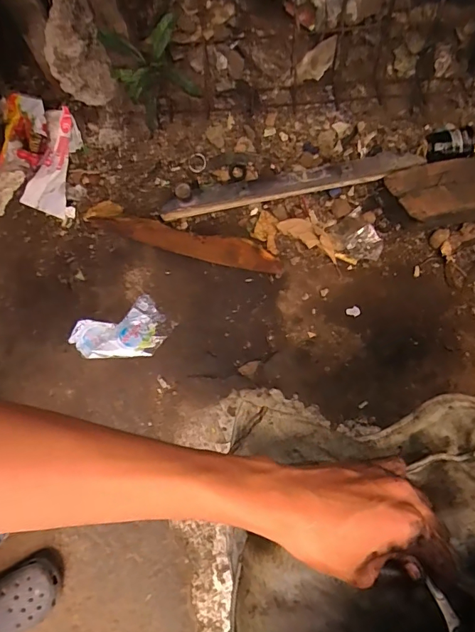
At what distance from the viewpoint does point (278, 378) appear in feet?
2.88

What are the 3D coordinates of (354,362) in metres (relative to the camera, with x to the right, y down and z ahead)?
(0.241, 0.096, 0.883)

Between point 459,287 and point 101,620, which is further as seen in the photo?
point 459,287

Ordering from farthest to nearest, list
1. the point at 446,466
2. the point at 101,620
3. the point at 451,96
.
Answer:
the point at 451,96 > the point at 101,620 > the point at 446,466

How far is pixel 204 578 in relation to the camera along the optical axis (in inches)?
31.28

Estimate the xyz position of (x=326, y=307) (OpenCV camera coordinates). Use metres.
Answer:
(0.192, -0.019, 0.922)

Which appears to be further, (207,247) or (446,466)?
(207,247)

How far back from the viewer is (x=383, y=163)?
2.908ft

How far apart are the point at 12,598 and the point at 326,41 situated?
3.899ft

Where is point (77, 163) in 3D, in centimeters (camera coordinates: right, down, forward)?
(-37.0, -35.3, 99.1)

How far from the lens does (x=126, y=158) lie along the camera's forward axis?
970mm

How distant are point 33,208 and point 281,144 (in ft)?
1.94

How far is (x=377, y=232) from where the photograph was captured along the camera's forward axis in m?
0.93

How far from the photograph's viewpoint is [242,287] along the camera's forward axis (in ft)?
3.03

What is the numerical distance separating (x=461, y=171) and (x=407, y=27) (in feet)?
0.97

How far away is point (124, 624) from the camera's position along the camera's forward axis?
2.540 ft

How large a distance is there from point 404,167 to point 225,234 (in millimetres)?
400

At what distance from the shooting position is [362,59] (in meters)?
0.90

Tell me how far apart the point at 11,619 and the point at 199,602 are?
0.32 m

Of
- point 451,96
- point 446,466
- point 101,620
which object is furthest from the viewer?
point 451,96

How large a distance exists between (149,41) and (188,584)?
1.01 m

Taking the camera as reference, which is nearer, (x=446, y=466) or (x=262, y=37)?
(x=446, y=466)

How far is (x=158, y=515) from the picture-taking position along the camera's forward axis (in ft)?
0.86
